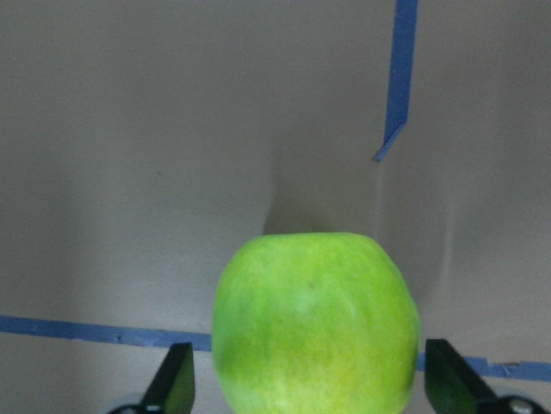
Where in the image can you see an apple? Answer "N/A" if you can't see it.
(316, 323)
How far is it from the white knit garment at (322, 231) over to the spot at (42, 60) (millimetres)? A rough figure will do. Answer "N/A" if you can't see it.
N/A
I'd like the distance from the camera to the spot at (32, 19). (in millimetres) A rough figure will do.
201mm
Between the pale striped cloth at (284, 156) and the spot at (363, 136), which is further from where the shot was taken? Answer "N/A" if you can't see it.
N/A
